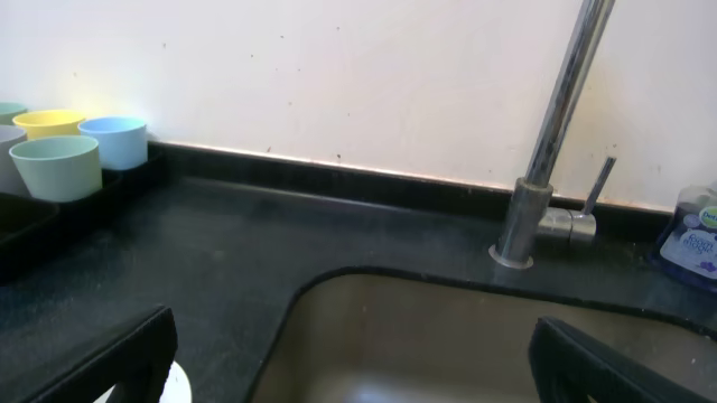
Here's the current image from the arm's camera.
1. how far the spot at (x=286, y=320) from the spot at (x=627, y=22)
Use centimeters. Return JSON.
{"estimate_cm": 45.6}
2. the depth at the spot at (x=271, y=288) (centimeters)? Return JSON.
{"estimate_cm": 34.2}
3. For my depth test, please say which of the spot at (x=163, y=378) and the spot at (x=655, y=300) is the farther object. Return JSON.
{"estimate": "spot at (x=655, y=300)"}
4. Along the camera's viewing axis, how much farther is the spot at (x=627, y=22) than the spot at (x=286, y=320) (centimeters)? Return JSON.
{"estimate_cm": 7.4}
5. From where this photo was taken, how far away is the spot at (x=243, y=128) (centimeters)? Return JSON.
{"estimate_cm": 49.5}
